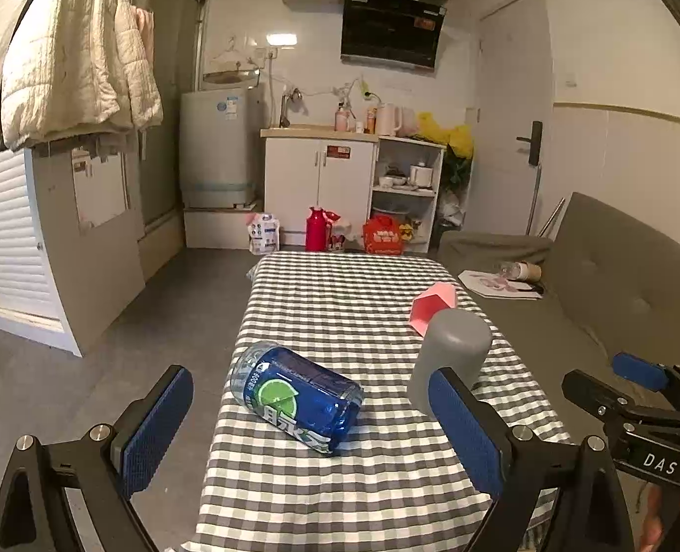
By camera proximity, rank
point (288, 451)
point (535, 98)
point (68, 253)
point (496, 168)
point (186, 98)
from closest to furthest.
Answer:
point (288, 451) < point (68, 253) < point (535, 98) < point (186, 98) < point (496, 168)

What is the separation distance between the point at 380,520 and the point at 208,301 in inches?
53.95

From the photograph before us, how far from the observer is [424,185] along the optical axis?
2.121 metres

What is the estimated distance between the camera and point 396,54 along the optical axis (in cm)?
180.7

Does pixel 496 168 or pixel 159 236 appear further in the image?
pixel 496 168

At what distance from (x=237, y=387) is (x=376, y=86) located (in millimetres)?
2395

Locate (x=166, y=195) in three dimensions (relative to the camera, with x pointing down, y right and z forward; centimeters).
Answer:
(-53.0, -110.0, 166.5)

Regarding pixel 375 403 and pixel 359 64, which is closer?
pixel 375 403

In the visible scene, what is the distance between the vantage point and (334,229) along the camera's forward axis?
181.1 cm

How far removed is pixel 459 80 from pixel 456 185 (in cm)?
93.6

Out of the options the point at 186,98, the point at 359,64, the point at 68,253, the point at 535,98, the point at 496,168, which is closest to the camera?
the point at 68,253

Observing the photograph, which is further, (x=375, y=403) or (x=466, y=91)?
(x=466, y=91)

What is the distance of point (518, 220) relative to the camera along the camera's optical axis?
156.8 centimetres

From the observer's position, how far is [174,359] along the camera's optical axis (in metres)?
0.978

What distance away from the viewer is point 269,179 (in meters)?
1.910

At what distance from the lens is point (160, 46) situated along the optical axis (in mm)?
1171

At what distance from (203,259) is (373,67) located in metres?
1.910

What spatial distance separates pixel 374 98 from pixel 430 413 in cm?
233.7

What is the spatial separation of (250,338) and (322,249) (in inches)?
55.54

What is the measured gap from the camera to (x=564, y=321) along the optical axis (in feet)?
2.934

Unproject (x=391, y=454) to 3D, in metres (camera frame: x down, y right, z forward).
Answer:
(0.165, 0.052, 0.247)

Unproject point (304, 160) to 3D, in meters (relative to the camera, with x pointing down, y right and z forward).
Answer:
(-0.757, -0.222, 1.870)

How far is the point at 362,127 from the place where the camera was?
1.882 metres
